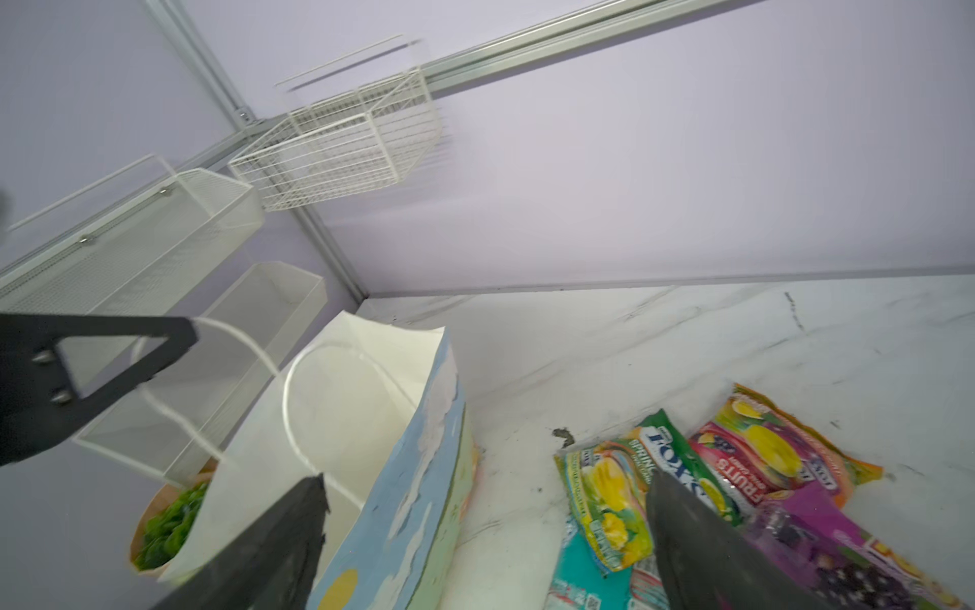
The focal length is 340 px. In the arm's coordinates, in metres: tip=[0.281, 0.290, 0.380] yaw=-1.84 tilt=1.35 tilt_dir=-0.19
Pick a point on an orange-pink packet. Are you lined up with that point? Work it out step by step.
Orange-pink packet: pixel (765, 454)
Where the gripper would land if it went straight down: below the picture
Error right in the picture: about 0.195 m
Error up in the picture: about 0.137 m
Picture right, in the arm's axes = (cos(yaw), sin(yaw)) = (cos(-1.84), sin(-1.84)) = (-0.266, -0.964)
Picture up, in the arm's axes = (-sin(yaw), cos(yaw)) = (0.964, -0.266)
Move = error right * picture right + error up * picture up = 0.195 * (-0.266, -0.964) + 0.137 * (0.964, -0.266) = (0.080, -0.224) m
Goal = tip + move = (0.281, 0.290) + (0.080, -0.224) = (0.361, 0.066) m
Length of the move = sqrt(0.080^2 + (-0.224)^2) = 0.238 m
Lined up (within 0.02 m)? 0.238 >= 0.02, so no
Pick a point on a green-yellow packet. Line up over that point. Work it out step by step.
Green-yellow packet: pixel (607, 491)
Where the gripper would land if it went straight down: below the picture
Error right in the picture: about 0.030 m
Error up in the picture: about 0.118 m
Picture right, in the arm's axes = (cos(yaw), sin(yaw)) = (cos(-1.84), sin(-1.84)) = (-0.266, -0.964)
Picture up, in the arm's axes = (-sin(yaw), cos(yaw)) = (0.964, -0.266)
Move = error right * picture right + error up * picture up = 0.030 * (-0.266, -0.964) + 0.118 * (0.964, -0.266) = (0.106, -0.060) m
Goal = tip + move = (0.281, 0.290) + (0.106, -0.060) = (0.387, 0.230) m
Length of the move = sqrt(0.106^2 + (-0.060)^2) = 0.122 m
Lined up already (within 0.02 m)? 0.122 >= 0.02, so no
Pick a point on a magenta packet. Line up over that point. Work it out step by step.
Magenta packet: pixel (823, 527)
Where the gripper would land if it went straight down: below the picture
Error right in the picture: about 0.189 m
Error up in the picture: about 0.062 m
Picture right, in the arm's axes = (cos(yaw), sin(yaw)) = (cos(-1.84), sin(-1.84)) = (-0.266, -0.964)
Picture up, in the arm's axes = (-sin(yaw), cos(yaw)) = (0.964, -0.266)
Move = error right * picture right + error up * picture up = 0.189 * (-0.266, -0.964) + 0.062 * (0.964, -0.266) = (0.009, -0.199) m
Goal = tip + move = (0.281, 0.290) + (0.009, -0.199) = (0.290, 0.091) m
Length of the move = sqrt(0.009^2 + (-0.199)^2) = 0.199 m
Lined up already (within 0.02 m)? 0.199 >= 0.02, so no
